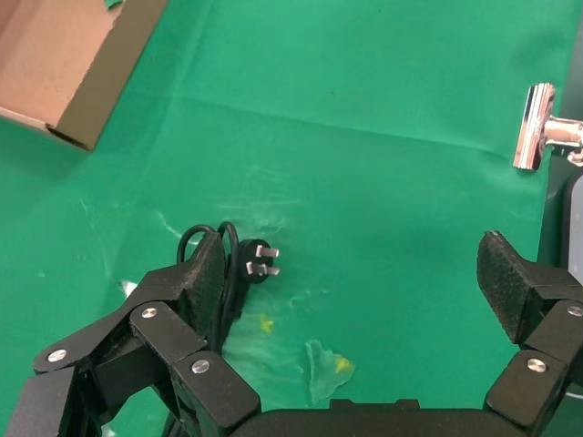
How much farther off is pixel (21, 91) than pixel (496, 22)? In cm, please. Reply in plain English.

by 9.0 cm

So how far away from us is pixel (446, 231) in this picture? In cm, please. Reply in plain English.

I'd say 31.4 cm.

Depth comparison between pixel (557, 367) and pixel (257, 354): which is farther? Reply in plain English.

Farther: pixel (257, 354)

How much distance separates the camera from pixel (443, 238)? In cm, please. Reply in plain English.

Looks like 31.3 cm.

